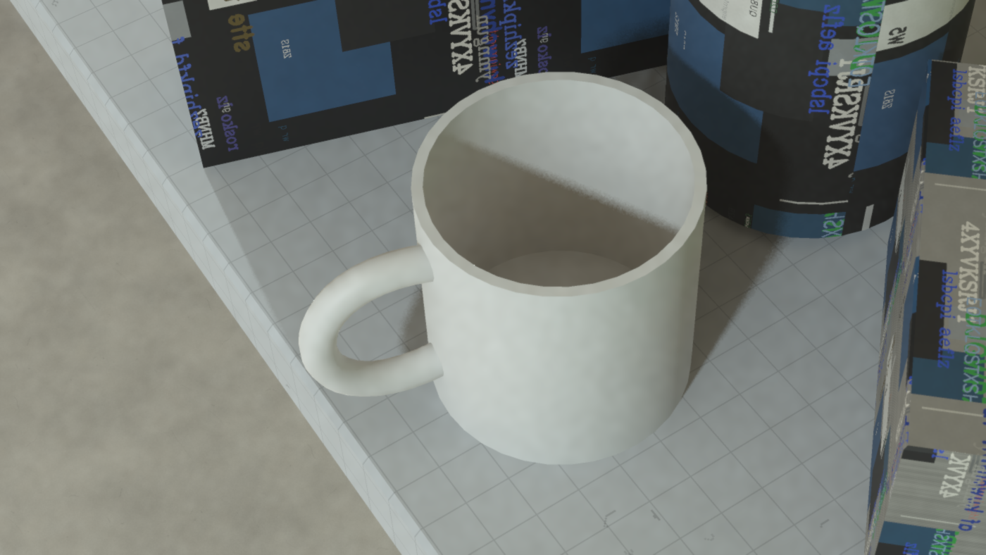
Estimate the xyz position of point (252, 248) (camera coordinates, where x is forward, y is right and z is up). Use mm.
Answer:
(550, -74, 9)

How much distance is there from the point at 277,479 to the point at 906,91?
2.736 feet

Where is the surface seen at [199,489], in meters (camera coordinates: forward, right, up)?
(1.258, -0.205, -0.148)

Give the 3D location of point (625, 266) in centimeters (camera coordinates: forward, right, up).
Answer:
(53.5, 4.0, 0.3)

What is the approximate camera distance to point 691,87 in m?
0.517

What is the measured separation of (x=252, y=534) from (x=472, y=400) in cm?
77.5

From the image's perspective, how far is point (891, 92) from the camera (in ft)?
1.609

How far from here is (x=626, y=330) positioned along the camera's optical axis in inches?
17.91

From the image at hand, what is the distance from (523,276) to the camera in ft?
1.754

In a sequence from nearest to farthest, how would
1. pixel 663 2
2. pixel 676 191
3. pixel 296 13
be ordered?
pixel 676 191, pixel 296 13, pixel 663 2

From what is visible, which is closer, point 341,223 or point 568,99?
point 568,99

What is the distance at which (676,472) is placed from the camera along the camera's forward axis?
496 mm

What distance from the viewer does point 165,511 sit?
4.094 feet

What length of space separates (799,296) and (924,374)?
116 mm

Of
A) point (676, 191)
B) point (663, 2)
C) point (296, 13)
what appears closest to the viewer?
point (676, 191)

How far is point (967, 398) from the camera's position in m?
0.413

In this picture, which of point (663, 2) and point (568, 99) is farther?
point (663, 2)

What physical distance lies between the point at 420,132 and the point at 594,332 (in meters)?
0.148

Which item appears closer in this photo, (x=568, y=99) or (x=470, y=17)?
(x=568, y=99)

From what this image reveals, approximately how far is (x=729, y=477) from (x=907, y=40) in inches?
5.02

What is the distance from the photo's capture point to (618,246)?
53.1 cm

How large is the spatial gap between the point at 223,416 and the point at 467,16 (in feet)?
2.590

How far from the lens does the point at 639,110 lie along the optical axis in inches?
18.88
